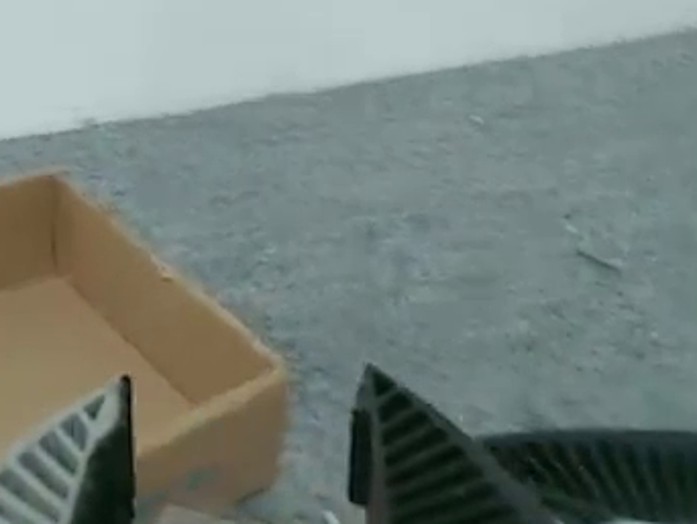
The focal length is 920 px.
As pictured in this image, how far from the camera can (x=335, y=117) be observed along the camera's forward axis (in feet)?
2.206

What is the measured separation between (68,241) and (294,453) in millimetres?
168

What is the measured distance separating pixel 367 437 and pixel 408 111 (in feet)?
1.950

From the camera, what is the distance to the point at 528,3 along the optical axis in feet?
2.654

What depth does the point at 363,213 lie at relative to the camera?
1.931 ft

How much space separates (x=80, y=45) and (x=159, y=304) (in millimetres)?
251

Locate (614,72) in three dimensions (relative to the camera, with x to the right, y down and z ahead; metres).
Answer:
(0.215, -0.155, 0.785)

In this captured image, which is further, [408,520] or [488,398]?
[488,398]

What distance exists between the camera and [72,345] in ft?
1.505

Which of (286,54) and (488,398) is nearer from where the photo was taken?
(488,398)

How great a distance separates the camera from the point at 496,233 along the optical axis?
1.934ft

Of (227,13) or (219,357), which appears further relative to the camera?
(227,13)

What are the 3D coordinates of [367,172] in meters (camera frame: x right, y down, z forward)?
(0.013, -0.060, 0.623)

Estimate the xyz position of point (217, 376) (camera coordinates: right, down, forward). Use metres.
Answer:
(-0.061, 0.053, 0.421)

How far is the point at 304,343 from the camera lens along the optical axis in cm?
50.2

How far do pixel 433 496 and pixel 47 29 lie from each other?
558 millimetres

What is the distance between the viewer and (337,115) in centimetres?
67.6

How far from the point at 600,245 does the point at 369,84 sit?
8.84 inches

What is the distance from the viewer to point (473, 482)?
10.0 cm

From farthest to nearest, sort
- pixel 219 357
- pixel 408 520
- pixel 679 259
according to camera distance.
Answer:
pixel 679 259, pixel 219 357, pixel 408 520

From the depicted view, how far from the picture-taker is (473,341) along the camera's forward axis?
51.8 centimetres

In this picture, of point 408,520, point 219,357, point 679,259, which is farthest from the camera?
point 679,259

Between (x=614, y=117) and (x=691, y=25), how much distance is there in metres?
0.269
